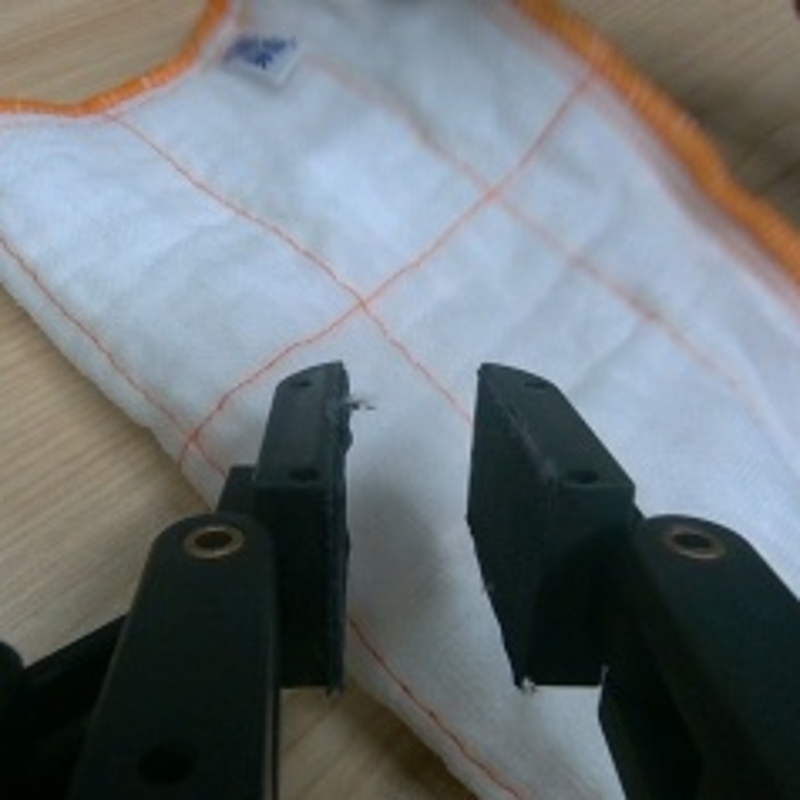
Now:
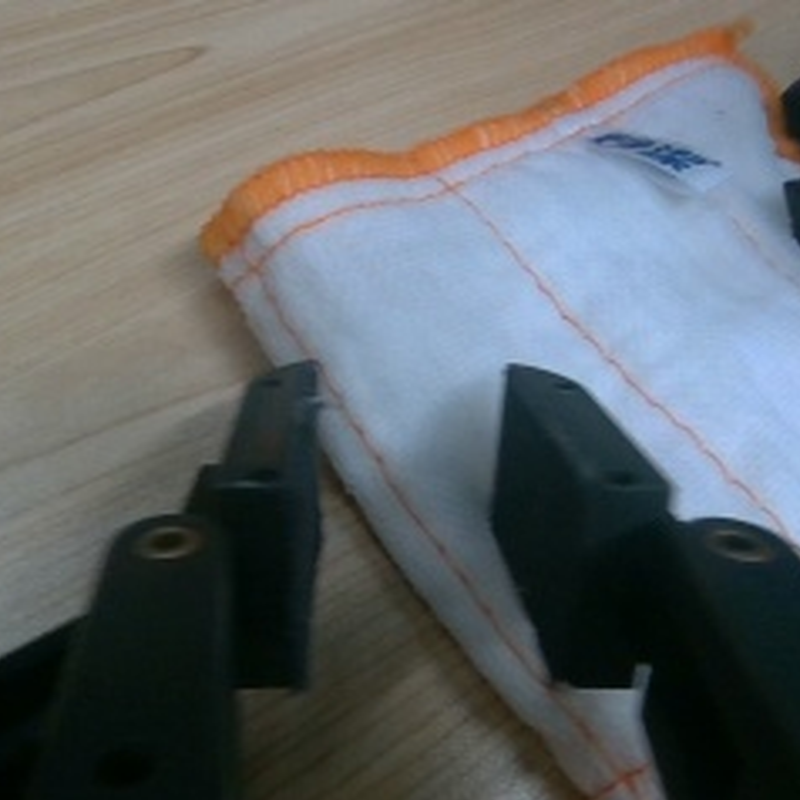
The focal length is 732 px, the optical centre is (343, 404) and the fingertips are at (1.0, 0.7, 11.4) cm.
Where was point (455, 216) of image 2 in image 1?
[126, 144]
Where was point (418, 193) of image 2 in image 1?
[83, 123]
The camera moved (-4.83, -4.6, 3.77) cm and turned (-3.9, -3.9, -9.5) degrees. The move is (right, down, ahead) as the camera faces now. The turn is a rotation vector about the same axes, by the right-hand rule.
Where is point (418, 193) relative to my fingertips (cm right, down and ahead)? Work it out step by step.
In image 1: (83, 123)
Lens distortion: small
Without the rotation = (83, 123) rotated by (3.9, 3.9, 9.5) degrees = (185, 35)
Parallax in x = 185 - 418 = -233 px
Pixels from centre = 185 - 343 = -158 px
Depth = (focal length * move right - pixels from centre * move ahead) / parallax = (732 * (-4.83) - (-158) * 3.77) / (-233) = (-3535.56 - (-595.66)) / (-233) = -2939.9 / (-233) = 12.6 cm
Right of the camera = (x - centre x) * depth / focal length = (418 - 343) * 12.6 / 732 = 1.3 cm
Down from the camera = (y - centre y) * depth / focal length = (193 - 404) * 12.6 / 732 = -3.6 cm
Offset = (right, down, depth) - fingertips = (1.3, -3.6, 12.6) - (1.0, 0.7, 11.4) = (0.3, -4.3, 1.2) cm
Between the fingers? no
